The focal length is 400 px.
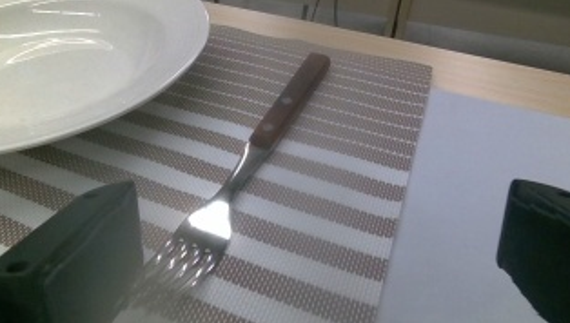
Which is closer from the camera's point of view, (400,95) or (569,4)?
(400,95)

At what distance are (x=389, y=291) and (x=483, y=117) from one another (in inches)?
5.44

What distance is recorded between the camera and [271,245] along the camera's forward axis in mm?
167

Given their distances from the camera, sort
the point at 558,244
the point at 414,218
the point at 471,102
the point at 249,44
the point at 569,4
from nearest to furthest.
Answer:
the point at 558,244 → the point at 414,218 → the point at 471,102 → the point at 249,44 → the point at 569,4

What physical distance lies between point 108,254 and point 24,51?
261 millimetres

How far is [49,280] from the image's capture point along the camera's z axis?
2.25 inches

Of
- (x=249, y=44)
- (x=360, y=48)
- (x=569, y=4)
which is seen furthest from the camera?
(x=569, y=4)

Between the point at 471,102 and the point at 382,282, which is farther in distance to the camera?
the point at 471,102

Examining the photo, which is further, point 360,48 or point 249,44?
point 360,48

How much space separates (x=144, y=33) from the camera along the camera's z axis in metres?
0.263

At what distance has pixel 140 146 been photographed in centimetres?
21.1

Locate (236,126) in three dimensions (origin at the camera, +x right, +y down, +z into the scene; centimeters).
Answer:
(-2.7, -2.0, 22.6)

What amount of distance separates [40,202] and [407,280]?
6.55 inches

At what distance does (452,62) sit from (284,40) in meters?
0.139

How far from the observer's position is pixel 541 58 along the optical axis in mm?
1248

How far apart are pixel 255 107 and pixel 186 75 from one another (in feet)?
0.194

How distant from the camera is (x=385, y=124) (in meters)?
0.230

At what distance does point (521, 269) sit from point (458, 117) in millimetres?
168

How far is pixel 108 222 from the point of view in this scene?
7.4 cm

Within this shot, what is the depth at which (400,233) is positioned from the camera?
17.3cm

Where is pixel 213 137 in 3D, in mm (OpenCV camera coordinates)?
(-39, -13, 218)

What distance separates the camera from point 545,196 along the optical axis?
81mm

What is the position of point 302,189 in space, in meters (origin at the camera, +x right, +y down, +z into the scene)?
(0.008, 0.014, 0.190)
